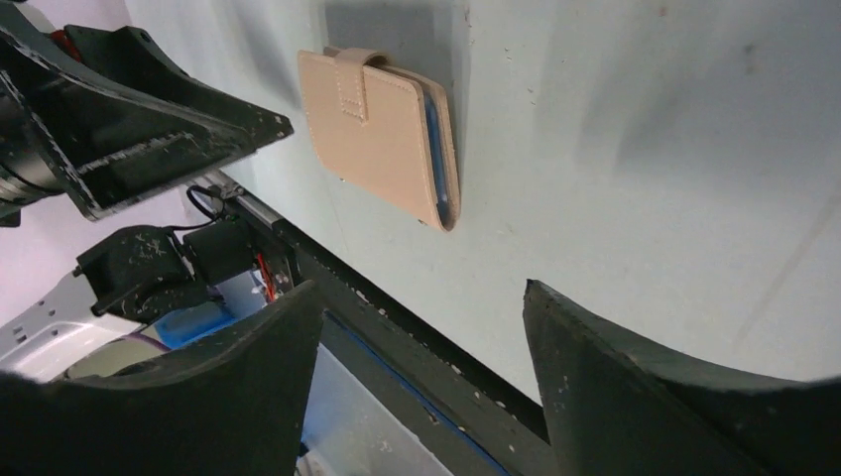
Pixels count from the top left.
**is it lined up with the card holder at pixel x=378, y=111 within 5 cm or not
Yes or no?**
yes

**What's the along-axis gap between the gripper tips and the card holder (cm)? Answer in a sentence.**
The forward distance from the fingertips along the gripper's pointing direction to the card holder is 9.1 cm.

